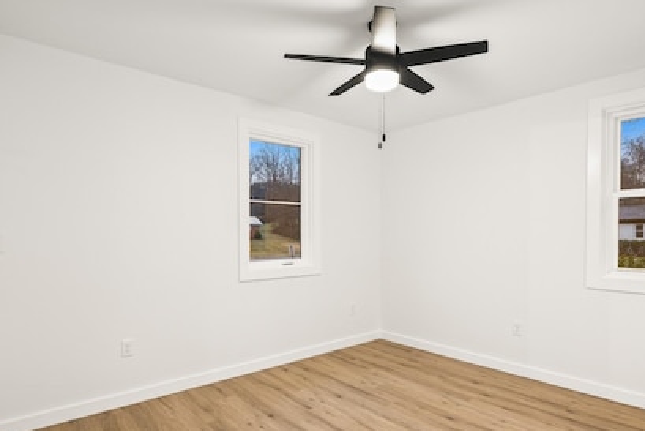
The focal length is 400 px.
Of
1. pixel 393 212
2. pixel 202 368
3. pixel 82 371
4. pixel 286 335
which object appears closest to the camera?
pixel 82 371

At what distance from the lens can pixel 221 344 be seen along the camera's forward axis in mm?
3533

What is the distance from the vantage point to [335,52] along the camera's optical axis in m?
2.88

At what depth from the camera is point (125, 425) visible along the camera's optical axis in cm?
264

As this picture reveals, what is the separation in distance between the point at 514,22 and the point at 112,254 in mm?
3097

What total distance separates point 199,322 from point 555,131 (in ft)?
11.4

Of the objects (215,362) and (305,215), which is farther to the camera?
(305,215)

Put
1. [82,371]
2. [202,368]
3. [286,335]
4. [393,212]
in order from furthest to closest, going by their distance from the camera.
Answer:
[393,212] > [286,335] > [202,368] > [82,371]

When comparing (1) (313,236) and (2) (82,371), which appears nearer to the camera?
(2) (82,371)

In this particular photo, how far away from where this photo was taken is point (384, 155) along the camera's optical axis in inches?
197

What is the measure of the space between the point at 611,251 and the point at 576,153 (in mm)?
852

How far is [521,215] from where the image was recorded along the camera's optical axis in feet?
12.2

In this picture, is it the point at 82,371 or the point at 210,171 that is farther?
the point at 210,171

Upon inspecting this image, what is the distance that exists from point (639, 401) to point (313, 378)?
2558 millimetres

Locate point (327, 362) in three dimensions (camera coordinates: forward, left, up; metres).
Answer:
(4.01, -0.05, -1.51)

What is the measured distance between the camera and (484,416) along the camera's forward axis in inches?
109

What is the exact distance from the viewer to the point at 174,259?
3.31 metres

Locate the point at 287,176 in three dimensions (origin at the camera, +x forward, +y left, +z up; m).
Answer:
(4.36, 0.37, 0.40)

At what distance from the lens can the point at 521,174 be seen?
374 cm

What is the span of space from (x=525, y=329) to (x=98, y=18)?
4.01m

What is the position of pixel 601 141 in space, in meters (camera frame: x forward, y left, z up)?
(3.28, -2.24, 0.58)

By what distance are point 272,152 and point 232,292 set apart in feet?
4.91

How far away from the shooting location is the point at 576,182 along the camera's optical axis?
11.1 feet
